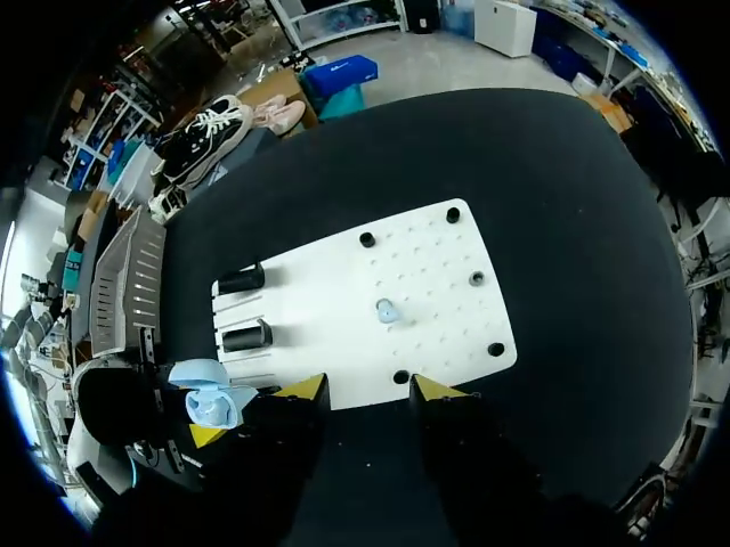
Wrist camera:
The image puts the held case near 211,393 at a depth of 106 millimeters.
Given the single pale-blue earbud near 387,311 and the pegboard near 332,309, the farther one from the lens is the pegboard.
The extra depth of the spot at 468,334 over the spot at 211,398 is 78 millimeters.
In camera coordinates, the spot at 346,431 has a depth of 194 millimeters.
From where the picture was taken, the spot at 298,168 is about 268 millimeters away.
As the crow flies, the single pale-blue earbud near 387,311 to the pegboard near 332,309 is 63 millimeters.
